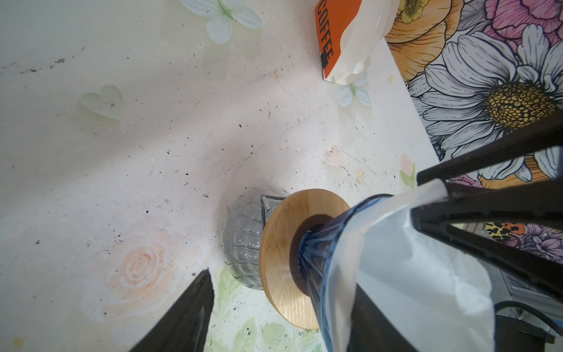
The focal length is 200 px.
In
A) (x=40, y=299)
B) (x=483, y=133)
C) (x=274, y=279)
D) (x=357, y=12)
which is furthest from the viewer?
(x=483, y=133)

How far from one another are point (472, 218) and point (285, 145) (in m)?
0.21

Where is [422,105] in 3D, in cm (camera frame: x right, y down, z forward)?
(38.3, -15.5, 51.2)

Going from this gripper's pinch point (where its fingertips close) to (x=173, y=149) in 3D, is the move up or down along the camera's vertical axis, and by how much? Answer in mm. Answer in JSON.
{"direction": "up", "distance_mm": 71}

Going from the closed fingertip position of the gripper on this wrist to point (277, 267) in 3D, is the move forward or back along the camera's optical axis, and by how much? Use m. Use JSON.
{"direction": "forward", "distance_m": 0.048}

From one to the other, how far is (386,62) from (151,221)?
507mm

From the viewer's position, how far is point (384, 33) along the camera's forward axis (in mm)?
284

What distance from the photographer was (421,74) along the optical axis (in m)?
0.48

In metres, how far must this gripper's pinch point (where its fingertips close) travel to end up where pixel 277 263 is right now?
0.05

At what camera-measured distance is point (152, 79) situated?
221 millimetres

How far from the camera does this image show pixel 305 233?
156 millimetres

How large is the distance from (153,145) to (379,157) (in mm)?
369

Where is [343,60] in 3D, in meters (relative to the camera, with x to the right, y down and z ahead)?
(0.106, -0.157, 0.306)

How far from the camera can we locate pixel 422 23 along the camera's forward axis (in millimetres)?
435

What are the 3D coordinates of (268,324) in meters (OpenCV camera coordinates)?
(-0.008, 0.179, 0.244)

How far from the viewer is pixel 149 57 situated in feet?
0.73

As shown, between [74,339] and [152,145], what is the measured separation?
0.17 meters

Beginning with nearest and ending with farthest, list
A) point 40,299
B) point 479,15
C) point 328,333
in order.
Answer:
point 328,333 → point 40,299 → point 479,15

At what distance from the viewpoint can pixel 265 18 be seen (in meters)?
0.30

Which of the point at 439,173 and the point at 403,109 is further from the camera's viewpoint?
the point at 403,109

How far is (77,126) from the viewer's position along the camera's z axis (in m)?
0.19

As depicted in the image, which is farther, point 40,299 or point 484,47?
point 484,47

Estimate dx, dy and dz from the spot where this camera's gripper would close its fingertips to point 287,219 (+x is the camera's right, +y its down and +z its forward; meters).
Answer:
(0.011, -0.015, 0.057)

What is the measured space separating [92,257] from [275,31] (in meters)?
0.34

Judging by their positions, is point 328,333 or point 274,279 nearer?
point 328,333

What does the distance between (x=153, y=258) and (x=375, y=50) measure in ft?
1.67

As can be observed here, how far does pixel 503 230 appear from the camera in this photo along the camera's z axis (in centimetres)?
51.3
